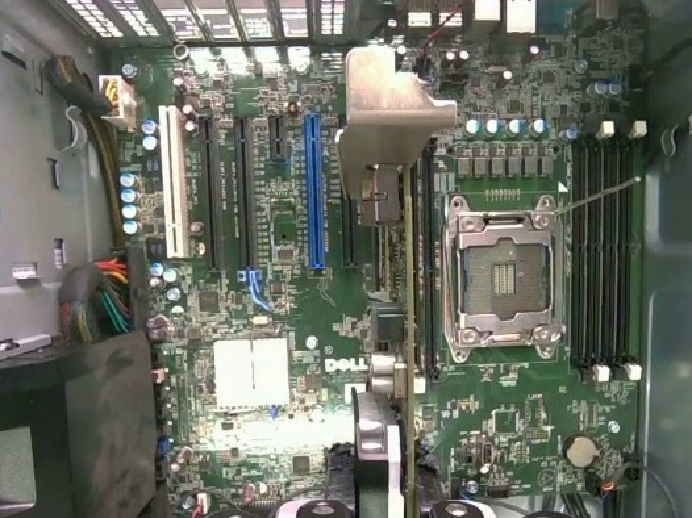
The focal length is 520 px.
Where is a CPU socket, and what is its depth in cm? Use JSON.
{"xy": [504, 255], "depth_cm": 32.0}
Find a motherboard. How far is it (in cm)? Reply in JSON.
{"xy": [272, 268], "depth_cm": 31.6}
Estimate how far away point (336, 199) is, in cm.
31.3
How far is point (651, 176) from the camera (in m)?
0.32
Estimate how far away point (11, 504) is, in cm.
19.0
